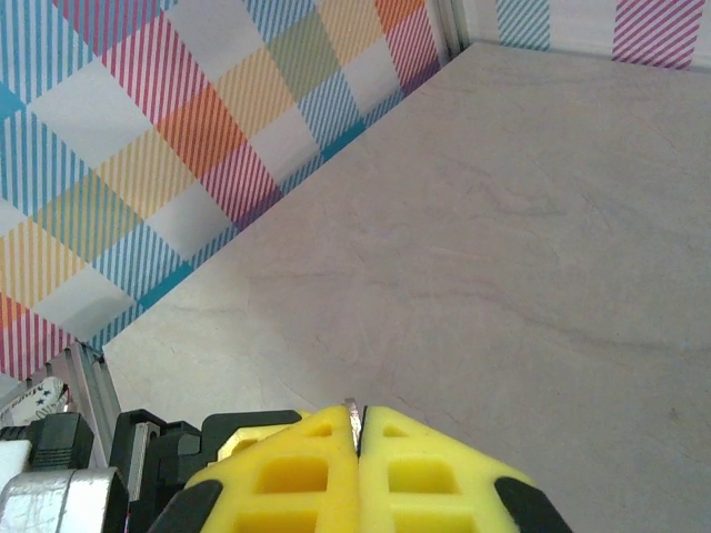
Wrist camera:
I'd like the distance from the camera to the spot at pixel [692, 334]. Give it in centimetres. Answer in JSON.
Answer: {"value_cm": 31.2}
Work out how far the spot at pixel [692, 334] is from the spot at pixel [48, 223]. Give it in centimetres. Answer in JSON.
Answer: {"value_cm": 63.5}
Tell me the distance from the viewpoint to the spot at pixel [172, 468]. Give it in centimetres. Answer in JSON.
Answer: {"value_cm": 16.2}
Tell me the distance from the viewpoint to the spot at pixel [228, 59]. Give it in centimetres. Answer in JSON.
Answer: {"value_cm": 53.4}
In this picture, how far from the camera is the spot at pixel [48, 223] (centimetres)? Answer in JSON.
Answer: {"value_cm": 50.2}
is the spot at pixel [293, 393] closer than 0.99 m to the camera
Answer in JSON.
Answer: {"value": true}
